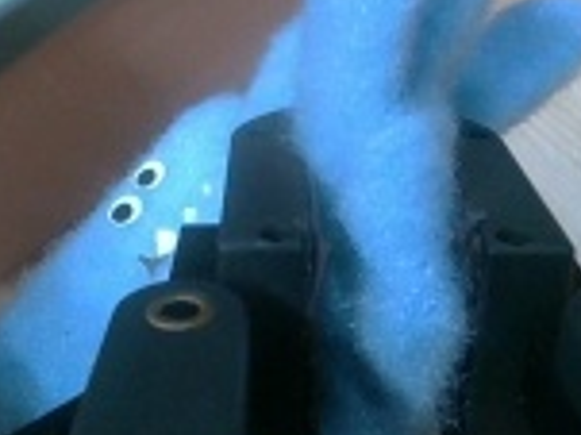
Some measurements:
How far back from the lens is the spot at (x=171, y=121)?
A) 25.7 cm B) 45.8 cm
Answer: A)
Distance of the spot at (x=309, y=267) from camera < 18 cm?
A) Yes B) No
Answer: A)
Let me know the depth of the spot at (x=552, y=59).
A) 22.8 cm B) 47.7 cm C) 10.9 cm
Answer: C)
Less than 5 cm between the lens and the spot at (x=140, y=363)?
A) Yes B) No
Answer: B)
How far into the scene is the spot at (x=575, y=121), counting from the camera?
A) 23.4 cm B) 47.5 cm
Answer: A)
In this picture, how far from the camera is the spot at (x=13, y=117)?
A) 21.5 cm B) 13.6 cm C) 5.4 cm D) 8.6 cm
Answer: A)
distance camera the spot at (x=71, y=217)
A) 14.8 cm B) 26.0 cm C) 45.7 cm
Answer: B)
